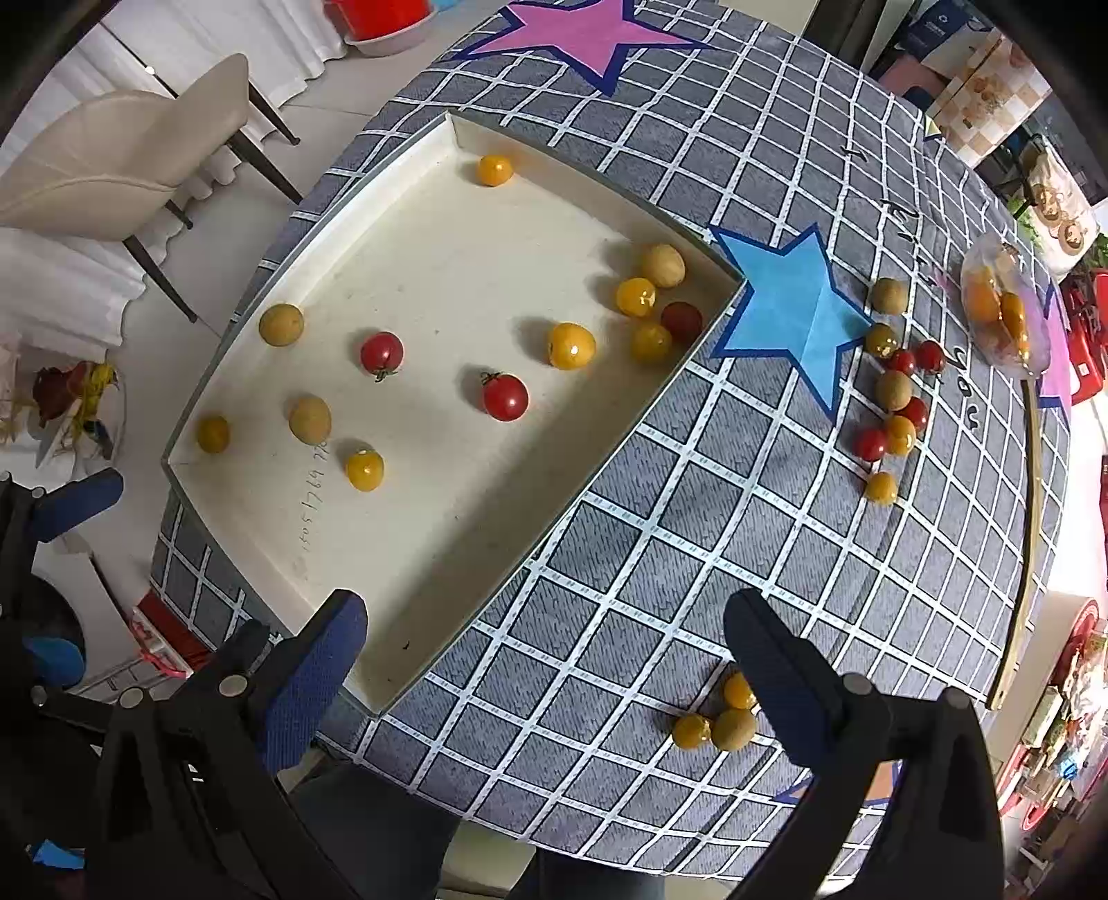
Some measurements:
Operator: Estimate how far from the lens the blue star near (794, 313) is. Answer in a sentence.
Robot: The blue star near (794, 313) lies at roughly 0.208 meters from the camera.
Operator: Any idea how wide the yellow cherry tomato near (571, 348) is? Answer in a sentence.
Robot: The breadth of the yellow cherry tomato near (571, 348) is about 0.022 meters.
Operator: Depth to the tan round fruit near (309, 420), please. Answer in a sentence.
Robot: The tan round fruit near (309, 420) has a depth from the camera of 0.197 meters.
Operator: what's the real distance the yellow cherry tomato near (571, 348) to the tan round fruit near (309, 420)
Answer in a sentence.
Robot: A string stretched from the yellow cherry tomato near (571, 348) to the tan round fruit near (309, 420) would measure 0.138 meters.
